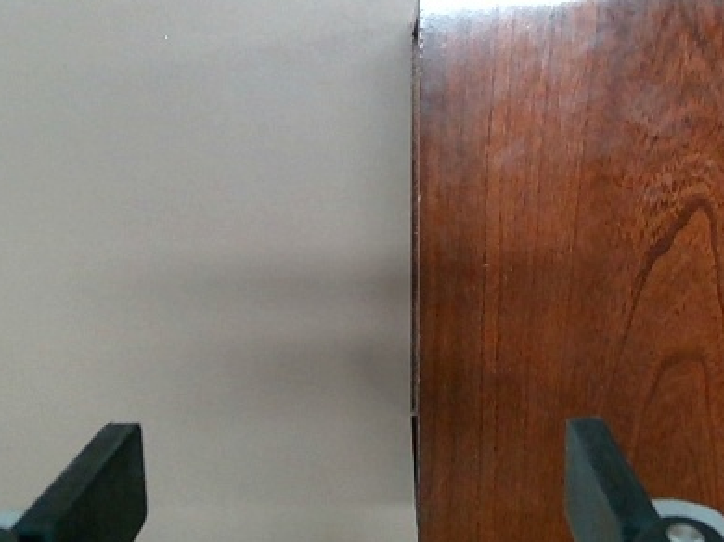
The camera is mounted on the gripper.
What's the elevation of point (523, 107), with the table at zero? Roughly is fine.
Its height is 208 mm.
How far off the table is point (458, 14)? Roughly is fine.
It's 207 mm up.
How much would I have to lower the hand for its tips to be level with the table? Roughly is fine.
The drop is 442 mm.
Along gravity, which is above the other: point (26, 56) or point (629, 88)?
It's point (629, 88).
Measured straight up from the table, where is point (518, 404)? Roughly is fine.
It's 207 mm up.
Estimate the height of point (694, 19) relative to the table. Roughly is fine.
It's 208 mm up.
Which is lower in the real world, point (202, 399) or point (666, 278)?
It's point (202, 399).
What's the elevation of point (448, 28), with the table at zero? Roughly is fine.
It's 207 mm up.
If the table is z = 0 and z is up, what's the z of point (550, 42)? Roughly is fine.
It's 208 mm up.
